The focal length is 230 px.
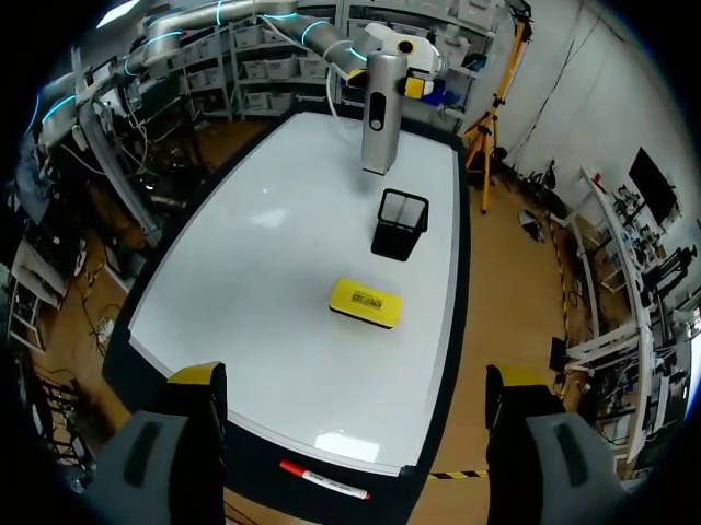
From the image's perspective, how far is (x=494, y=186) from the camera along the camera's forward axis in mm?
1893

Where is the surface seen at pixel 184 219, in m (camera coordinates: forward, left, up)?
(0.429, 0.408, 0.115)

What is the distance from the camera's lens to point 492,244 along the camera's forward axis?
1.507 m

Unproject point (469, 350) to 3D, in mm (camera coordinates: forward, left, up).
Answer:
(1118, -629, -461)

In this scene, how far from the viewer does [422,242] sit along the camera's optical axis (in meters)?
0.451

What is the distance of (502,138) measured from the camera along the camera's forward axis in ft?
5.944

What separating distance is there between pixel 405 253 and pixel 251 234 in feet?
0.981

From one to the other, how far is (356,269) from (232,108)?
2.879 m

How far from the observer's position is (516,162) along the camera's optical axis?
1.957m

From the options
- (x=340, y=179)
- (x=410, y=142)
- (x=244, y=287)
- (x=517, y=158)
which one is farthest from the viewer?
(x=517, y=158)

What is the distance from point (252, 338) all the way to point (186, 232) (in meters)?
0.300

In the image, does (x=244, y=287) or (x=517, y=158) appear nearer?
(x=244, y=287)

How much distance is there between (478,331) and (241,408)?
127.2 centimetres

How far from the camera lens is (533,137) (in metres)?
1.609

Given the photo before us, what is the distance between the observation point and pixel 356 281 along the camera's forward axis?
1.295 ft

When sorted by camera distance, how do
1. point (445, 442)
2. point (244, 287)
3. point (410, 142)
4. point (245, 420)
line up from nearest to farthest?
point (245, 420) < point (244, 287) < point (410, 142) < point (445, 442)

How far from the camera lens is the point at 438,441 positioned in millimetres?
275

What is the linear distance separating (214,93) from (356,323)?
3223mm

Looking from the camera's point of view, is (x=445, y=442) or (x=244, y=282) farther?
(x=445, y=442)

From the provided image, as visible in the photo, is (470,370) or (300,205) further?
(470,370)

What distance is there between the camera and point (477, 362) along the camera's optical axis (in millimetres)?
1085

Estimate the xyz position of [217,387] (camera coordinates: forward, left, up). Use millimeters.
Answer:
(72, 56, -49)

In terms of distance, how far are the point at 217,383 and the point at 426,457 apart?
35.5cm
